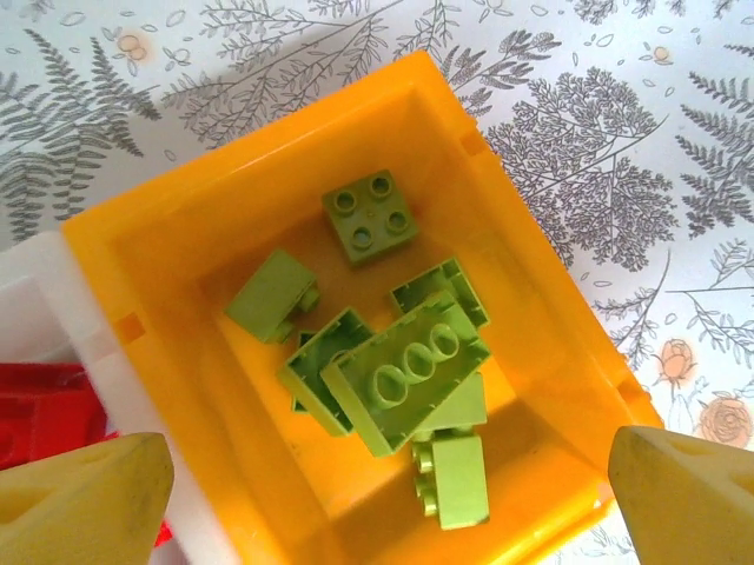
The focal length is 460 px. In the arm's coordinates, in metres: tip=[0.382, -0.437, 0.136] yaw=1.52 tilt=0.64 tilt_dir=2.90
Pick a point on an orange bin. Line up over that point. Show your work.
Orange bin: at (554, 341)
Spot straight below the gripper: (366, 421)
Gap right in the picture ≈ 0.061 m
Gap up in the picture ≈ 0.024 m
Picture right, in the arm's axes = (cos(yaw), sin(yaw)) = (cos(1.52), sin(1.52)) = (0.051, 0.999)
Picture up, in the arm's axes = (-sin(yaw), cos(yaw)) = (-0.999, 0.051)
Move = gap right · picture right + gap up · picture up = 0.061 · (0.051, 0.999) + 0.024 · (-0.999, 0.051) = (-0.021, 0.062) m
Goal = tip + move = (0.382, -0.437) + (-0.021, 0.062) = (0.361, -0.375) m
Distance to move = √((-0.021)² + 0.062²) = 0.065 m
Lined up before the move (within 0.02 m)? 0.065 ≥ 0.02, so no
